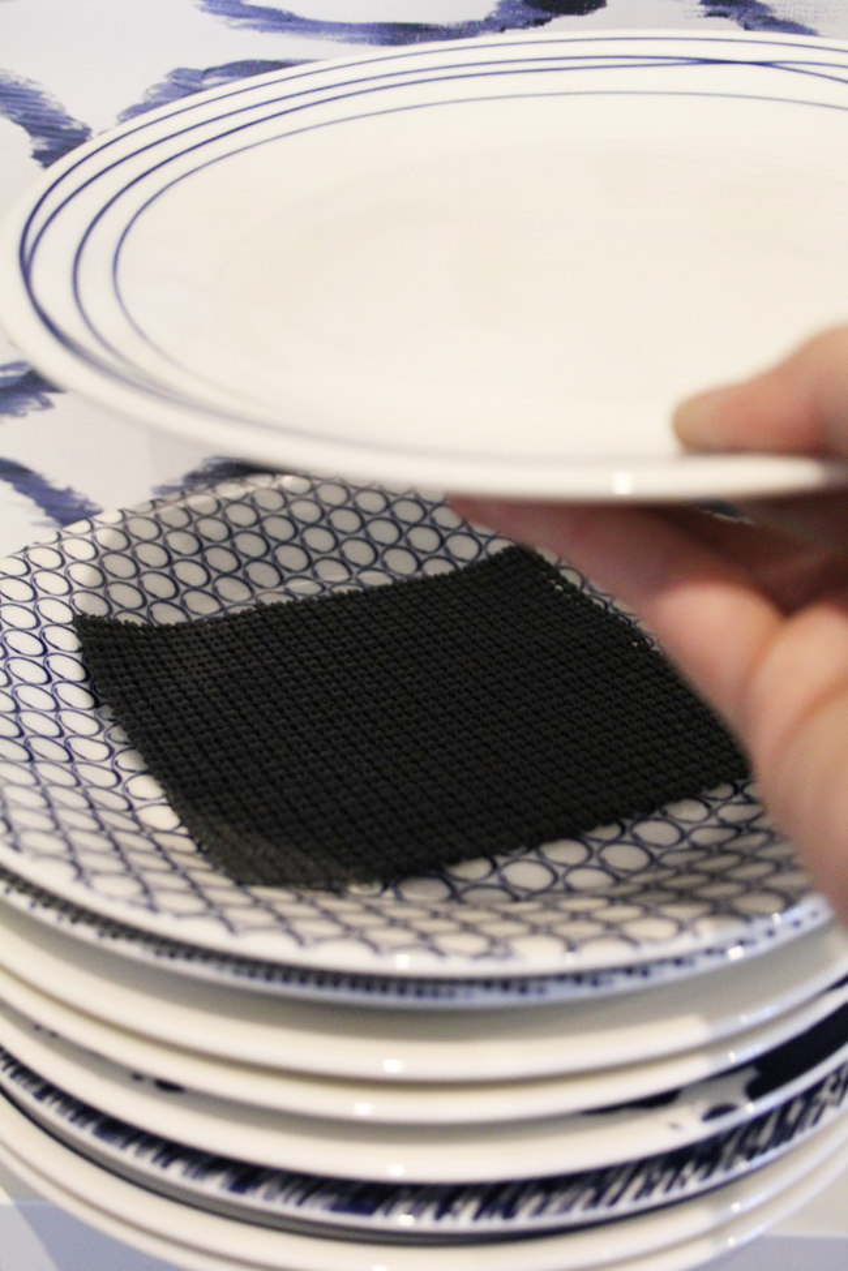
Measured from the camera, the closer of the surface at (228, 5) and the surface at (408, 838) is the surface at (408, 838).
A straight line from the black mesh shelf liner at (405, 725) to the surface at (205, 46) would be 225 mm long.
The depth of the black mesh shelf liner is 384 mm.
The image puts the surface at (75, 756) at a depth of 376 mm.
Straight-line distance, the surface at (228, 5) to the surface at (75, 756): 233 mm.
The z-distance from the camera to the surface at (205, 46) is 487 mm.
